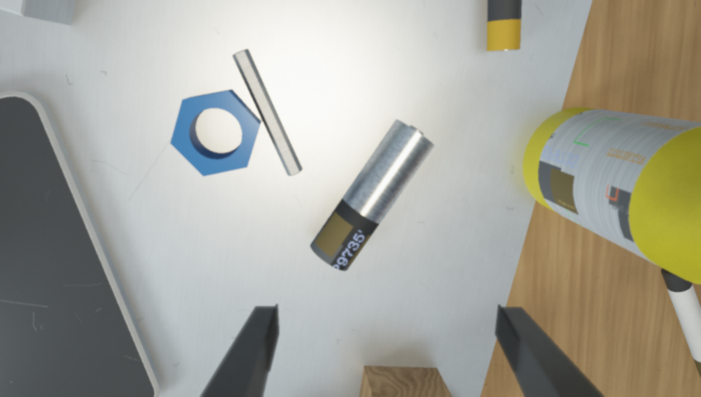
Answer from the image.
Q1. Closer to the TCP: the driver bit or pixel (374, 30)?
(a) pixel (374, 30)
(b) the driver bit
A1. b

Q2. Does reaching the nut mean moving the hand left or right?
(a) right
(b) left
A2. b

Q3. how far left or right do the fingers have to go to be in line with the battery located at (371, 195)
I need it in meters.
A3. 0.001 metres to the left

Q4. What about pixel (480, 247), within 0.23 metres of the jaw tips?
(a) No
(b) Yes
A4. b

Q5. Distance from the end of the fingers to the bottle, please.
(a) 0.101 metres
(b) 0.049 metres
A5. a

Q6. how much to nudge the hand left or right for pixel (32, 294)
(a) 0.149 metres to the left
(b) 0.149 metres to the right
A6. a

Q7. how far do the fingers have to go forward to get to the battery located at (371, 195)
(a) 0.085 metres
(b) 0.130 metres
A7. a

